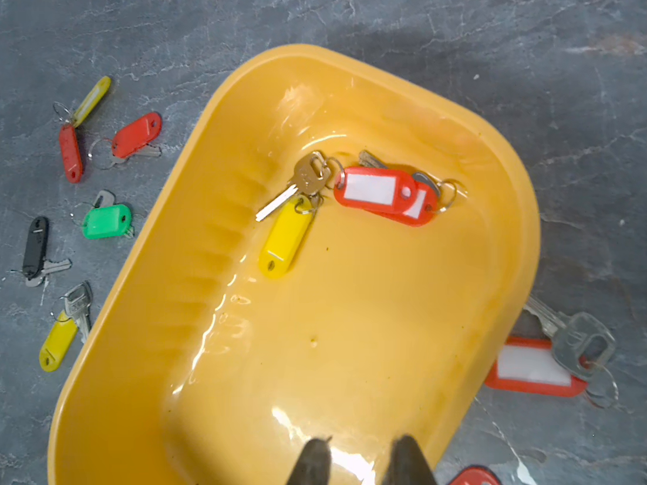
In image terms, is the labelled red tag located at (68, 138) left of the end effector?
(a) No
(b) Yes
b
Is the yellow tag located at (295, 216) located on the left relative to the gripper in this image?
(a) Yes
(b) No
a
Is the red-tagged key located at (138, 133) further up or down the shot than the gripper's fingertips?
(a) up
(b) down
a
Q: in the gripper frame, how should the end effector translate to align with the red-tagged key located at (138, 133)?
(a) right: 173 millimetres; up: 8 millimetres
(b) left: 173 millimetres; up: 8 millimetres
b
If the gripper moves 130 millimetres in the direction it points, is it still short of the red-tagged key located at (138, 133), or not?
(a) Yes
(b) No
a
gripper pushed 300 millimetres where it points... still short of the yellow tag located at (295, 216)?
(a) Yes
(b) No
b
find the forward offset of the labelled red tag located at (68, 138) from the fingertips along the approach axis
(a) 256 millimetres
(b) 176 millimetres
a
